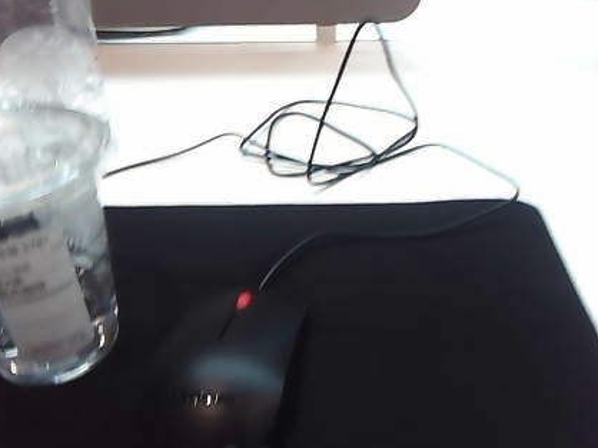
**Question:** Which is closer to where the photo was taken from, point [504, 266] or the black mouse at [222, 375]?
[A] point [504, 266]
[B] the black mouse at [222, 375]
**Answer:** [B]

**Question:** I want to know how far point [356, 432] is from the camera.
[A] 10.5 inches
[B] 19.2 inches
**Answer:** [A]

**Question:** Tell me the distance from the viewpoint to point [145, 438].
[A] 38.8 inches
[B] 10.2 inches
[C] 19.9 inches
**Answer:** [B]

**Question:** depth of point [346, 318]
[A] 12.8 inches
[B] 8.7 inches
**Answer:** [A]

**Question:** distance camera point [414, 189]
[A] 17.1 inches
[B] 25.5 inches
[C] 11.5 inches
**Answer:** [A]

**Question:** Point [517, 284] — depth?
[A] 9.3 inches
[B] 13.4 inches
[C] 19.3 inches
**Answer:** [B]

**Question:** What's the camera depth reading for point [448, 145]?
[A] 19.1 inches
[B] 9.0 inches
[C] 13.1 inches
[D] 6.2 inches
**Answer:** [A]

**Question:** Could you work out the distance between the black mouse at [222, 375] and point [346, 318]?
[A] 0.9 inches
[B] 3.3 inches
[C] 1.7 inches
**Answer:** [B]

